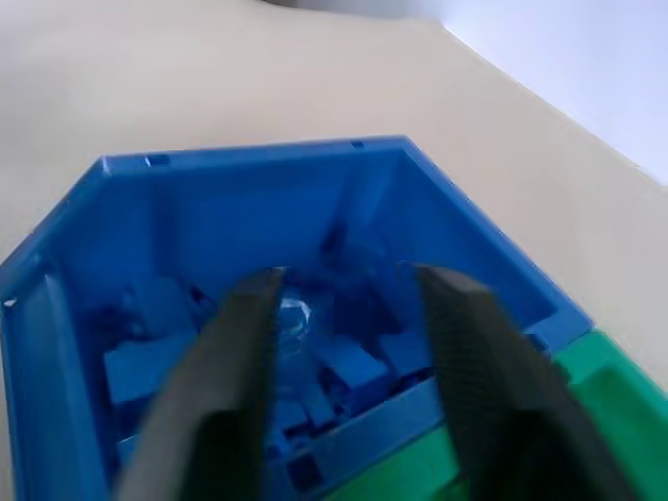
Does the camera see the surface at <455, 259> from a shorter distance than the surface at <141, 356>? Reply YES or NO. NO.
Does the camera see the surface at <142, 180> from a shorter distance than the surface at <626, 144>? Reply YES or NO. YES.
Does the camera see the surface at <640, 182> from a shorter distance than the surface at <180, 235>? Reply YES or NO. NO.
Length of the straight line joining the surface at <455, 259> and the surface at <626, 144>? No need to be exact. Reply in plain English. Approximately 45 centimetres.
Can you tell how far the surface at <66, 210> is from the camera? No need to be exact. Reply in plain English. Somewhere near 14 centimetres.
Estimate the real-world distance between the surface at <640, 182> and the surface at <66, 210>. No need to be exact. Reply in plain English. The distance is about 54 centimetres.
